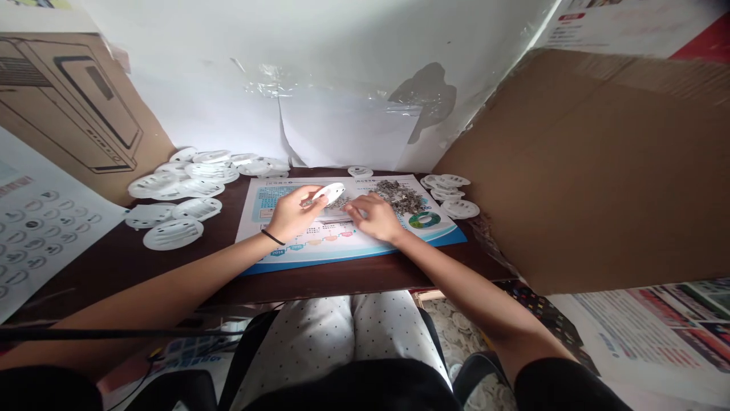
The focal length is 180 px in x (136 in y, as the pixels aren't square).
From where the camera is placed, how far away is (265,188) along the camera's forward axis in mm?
401

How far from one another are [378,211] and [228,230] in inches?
10.22

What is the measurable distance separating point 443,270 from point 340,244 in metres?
0.170

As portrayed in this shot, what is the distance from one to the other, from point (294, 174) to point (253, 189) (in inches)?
4.62

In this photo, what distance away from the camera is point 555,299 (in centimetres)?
30.1

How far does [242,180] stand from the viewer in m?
0.420

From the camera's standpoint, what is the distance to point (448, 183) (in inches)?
17.01

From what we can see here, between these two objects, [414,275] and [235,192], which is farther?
[235,192]

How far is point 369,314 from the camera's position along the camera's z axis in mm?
415

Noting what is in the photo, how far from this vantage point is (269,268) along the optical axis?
10.45 inches

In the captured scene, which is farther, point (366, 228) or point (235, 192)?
point (235, 192)

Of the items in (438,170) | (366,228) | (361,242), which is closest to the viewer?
(366,228)

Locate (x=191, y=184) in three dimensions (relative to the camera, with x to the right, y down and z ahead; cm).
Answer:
(-33.4, -5.7, 35.3)

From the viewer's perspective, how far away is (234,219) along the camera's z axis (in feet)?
1.078

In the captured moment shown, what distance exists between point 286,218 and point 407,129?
375 millimetres

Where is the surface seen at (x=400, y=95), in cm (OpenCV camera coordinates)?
(7.3, -29.4, 36.4)

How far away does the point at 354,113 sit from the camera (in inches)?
15.01

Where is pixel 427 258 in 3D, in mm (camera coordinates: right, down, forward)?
(94, 103, 273)

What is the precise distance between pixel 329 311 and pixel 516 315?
33.4 cm

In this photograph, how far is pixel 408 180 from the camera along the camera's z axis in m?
0.510

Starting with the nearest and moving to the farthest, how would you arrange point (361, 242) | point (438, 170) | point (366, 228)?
1. point (366, 228)
2. point (361, 242)
3. point (438, 170)

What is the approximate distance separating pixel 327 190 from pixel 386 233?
132 mm
